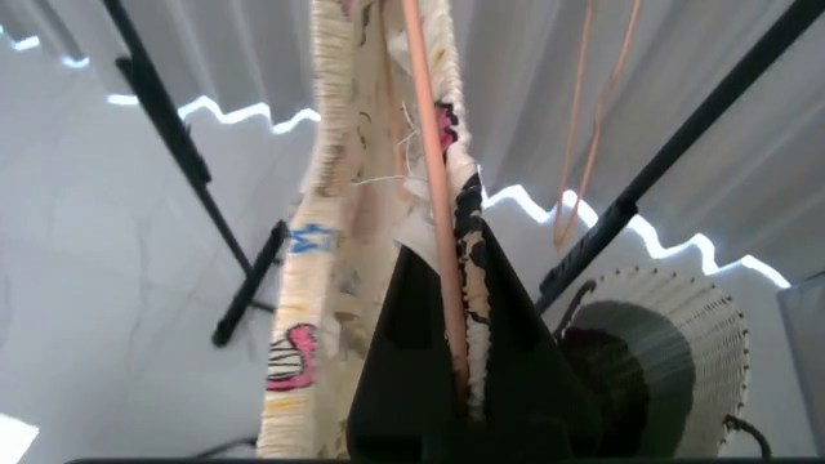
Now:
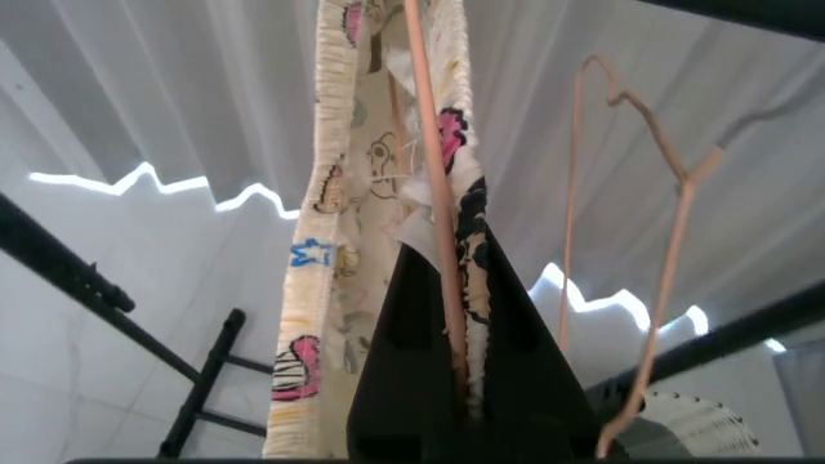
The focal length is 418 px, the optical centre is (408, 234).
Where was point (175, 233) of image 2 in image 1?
[230, 154]
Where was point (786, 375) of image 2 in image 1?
[789, 311]
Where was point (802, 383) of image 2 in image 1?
[807, 318]
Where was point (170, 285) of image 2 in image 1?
[226, 197]
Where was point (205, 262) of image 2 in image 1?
[256, 180]
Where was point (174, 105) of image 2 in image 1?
[242, 26]
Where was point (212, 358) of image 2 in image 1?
[260, 260]
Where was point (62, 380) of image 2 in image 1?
[134, 267]
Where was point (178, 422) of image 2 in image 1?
[232, 308]
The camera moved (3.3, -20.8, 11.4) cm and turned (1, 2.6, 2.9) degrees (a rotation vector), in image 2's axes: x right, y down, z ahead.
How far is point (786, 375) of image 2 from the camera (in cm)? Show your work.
In image 1: (789, 311)
Lens distortion: too large to triangulate
Depth by eye ≈ 119.8 cm
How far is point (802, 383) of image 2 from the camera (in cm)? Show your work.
In image 1: (807, 318)
Lens distortion: too large to triangulate
Depth by eye ≈ 115.9 cm
